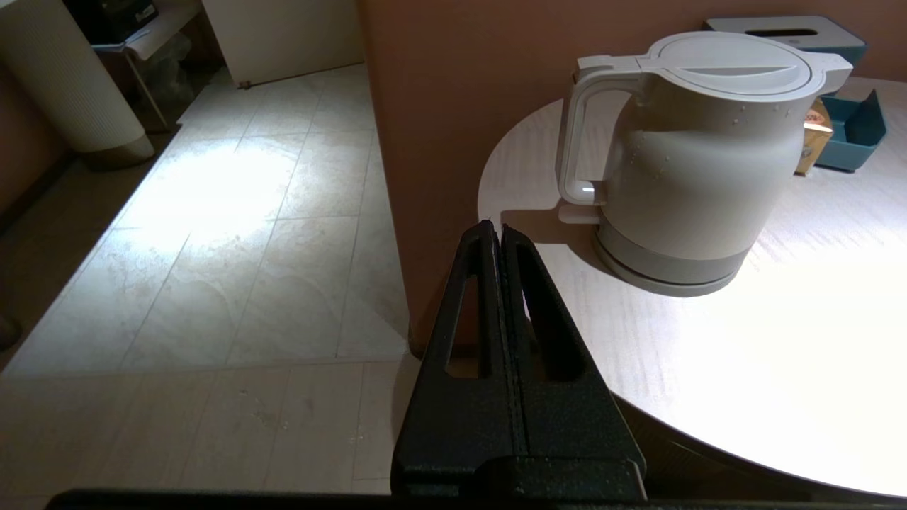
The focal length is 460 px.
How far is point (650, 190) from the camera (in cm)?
36.0
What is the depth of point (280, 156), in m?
1.792
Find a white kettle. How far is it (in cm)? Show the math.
Position in the image: (698, 151)
Endpoints: (573, 78), (779, 194)
Apparent size = √((779 − 573)² + (194 − 78)²) = 236 px
Physical size ≈ 18.2 cm
Distance from the camera = focal length × physical size ÷ apparent size = 460 × 18.2 ÷ 236 = 35.5 cm
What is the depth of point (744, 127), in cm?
31.1
